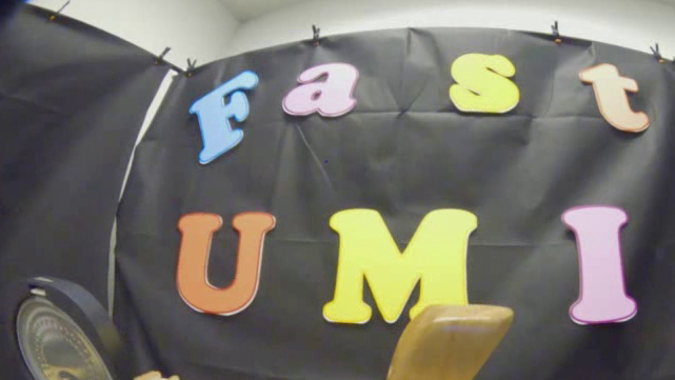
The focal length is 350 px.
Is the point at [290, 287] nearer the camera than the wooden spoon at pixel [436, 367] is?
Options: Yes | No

No

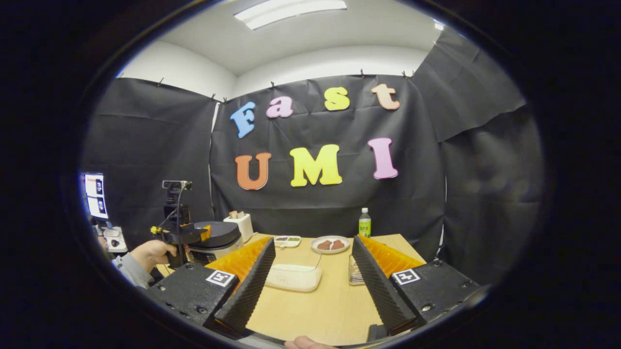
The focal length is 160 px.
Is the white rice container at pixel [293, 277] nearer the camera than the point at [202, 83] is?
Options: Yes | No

Yes

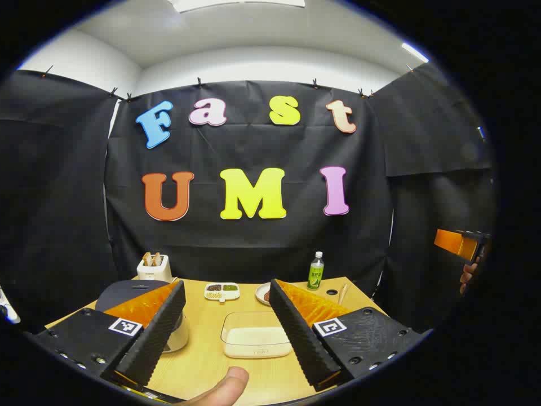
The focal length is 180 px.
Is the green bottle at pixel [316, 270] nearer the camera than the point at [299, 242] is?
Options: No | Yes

Yes

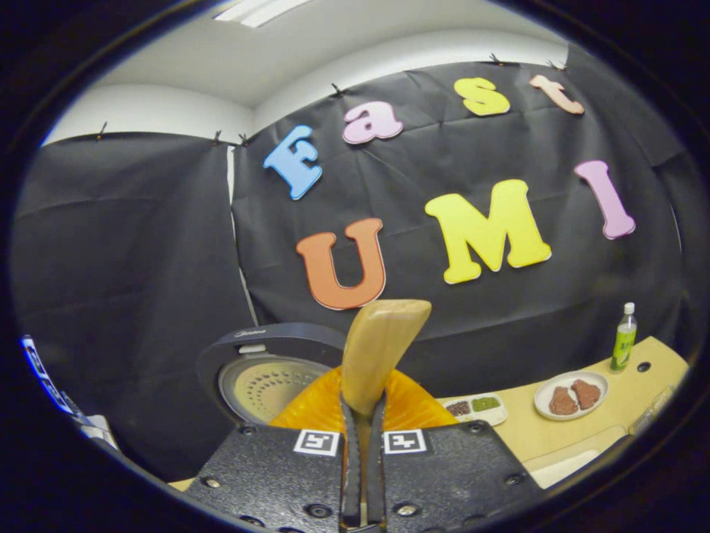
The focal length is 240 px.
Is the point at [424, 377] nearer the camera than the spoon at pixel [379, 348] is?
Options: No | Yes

No

